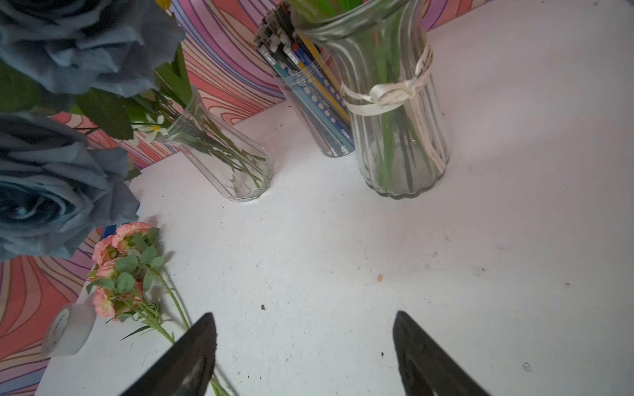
<question>If you packed items into a bag while scanning the picture left to right, would the vase at (228,157) go in after the blue rose at (64,193)?</question>
<answer>yes</answer>
<question>Which of the vase at (228,157) or the blue rose at (64,193) does not have the other one to its left, from the camera's view?</question>
<answer>the blue rose</answer>
<question>If the lens is focused on the vase at (228,157), should I tell the photographer to turn the focus farther or nearer to sharpen the blue rose at (64,193)?</question>
<answer>nearer</answer>
